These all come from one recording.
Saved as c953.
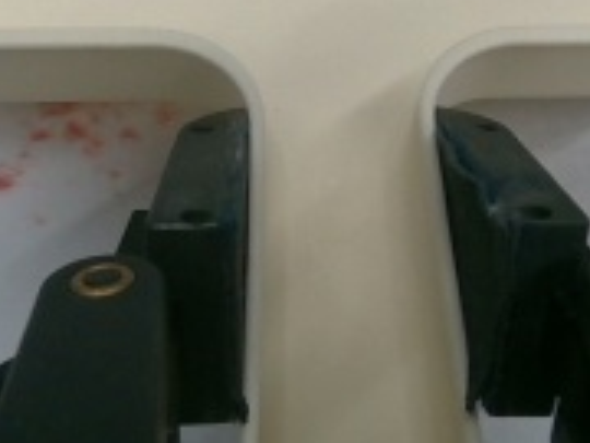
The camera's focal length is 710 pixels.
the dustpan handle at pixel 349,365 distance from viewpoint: 0.10 meters.
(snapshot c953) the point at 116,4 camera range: 0.13 meters.
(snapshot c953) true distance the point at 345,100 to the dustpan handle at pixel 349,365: 0.04 meters.
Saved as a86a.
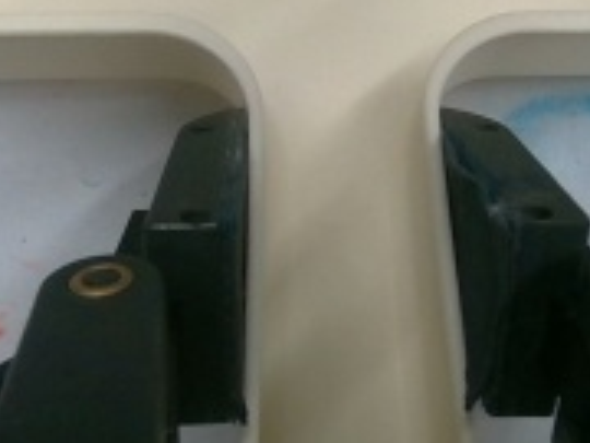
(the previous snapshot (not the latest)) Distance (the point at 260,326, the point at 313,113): 0.04 meters.
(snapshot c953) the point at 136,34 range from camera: 0.10 meters.
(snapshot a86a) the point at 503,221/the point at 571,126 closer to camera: The point at 503,221.
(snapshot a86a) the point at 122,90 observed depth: 0.12 meters.
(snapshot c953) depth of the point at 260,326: 0.10 meters.
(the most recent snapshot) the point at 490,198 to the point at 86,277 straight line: 0.04 meters.
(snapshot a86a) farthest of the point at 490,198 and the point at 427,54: The point at 427,54.
